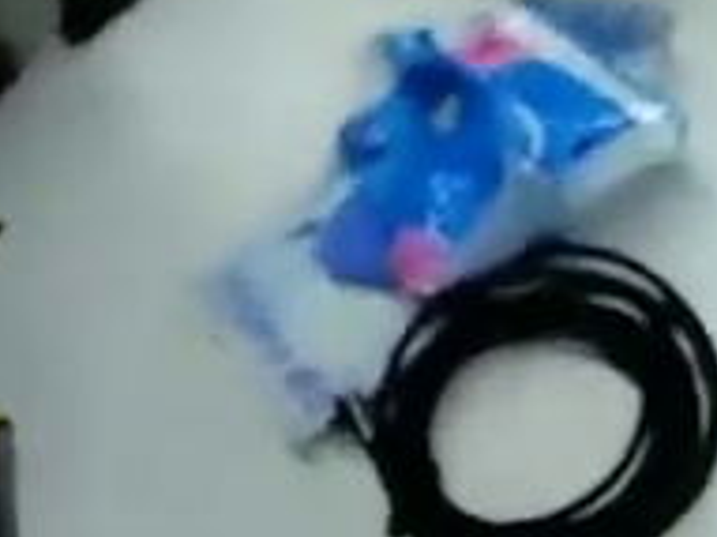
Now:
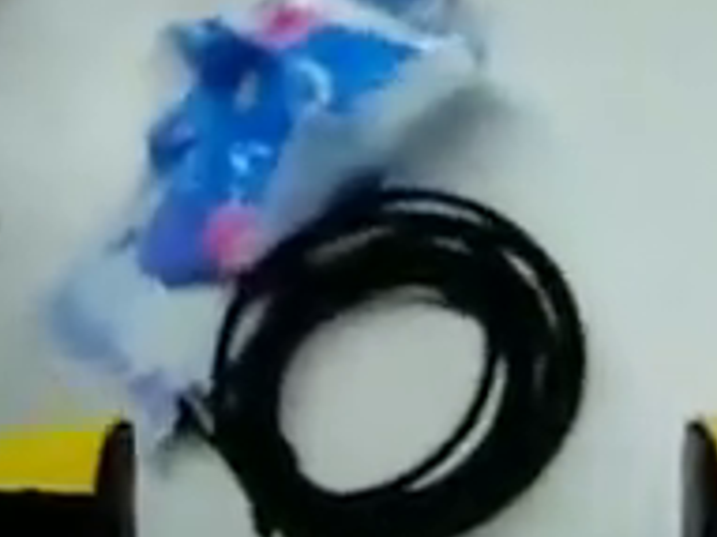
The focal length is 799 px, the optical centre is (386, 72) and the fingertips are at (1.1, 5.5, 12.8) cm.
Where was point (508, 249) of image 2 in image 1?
[677, 327]
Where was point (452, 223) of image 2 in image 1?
[630, 289]
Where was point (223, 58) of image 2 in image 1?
[429, 75]
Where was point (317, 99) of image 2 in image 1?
[529, 151]
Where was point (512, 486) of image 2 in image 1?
out of view
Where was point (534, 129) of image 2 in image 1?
out of view
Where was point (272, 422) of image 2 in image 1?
[421, 439]
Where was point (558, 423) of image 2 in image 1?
[696, 483]
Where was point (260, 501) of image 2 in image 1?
[399, 510]
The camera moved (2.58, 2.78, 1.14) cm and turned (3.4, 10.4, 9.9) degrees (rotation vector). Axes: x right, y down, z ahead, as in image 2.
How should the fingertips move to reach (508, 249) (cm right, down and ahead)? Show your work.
In image 1: (677, 327)
Lens distortion: too large to triangulate
Depth by eye: about 21.6 cm
Right of the camera: about 3.4 cm
Down from the camera: about 4.9 cm
Offset = (right, down, depth) - fingertips = (3.4, 4.9, 21.6) - (1.1, 5.5, 12.8) = (2.3, -0.6, 8.8) cm
Would closing now pinch that exact spot? no
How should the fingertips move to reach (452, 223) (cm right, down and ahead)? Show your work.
In image 1: (630, 289)
Lens distortion: too large to triangulate
Depth by eye: about 22.9 cm
Right of the camera = (x - centre x) * depth / focal length = (452 - 386) * 22.9 / 799 = 1.9 cm
Down from the camera = (y - centre y) * depth / focal length = (223 - 72) * 22.9 / 799 = 4.3 cm
Offset = (right, down, depth) - fingertips = (1.9, 4.3, 22.9) - (1.1, 5.5, 12.8) = (0.8, -1.2, 10.1) cm
Would closing now pinch that exact spot? no
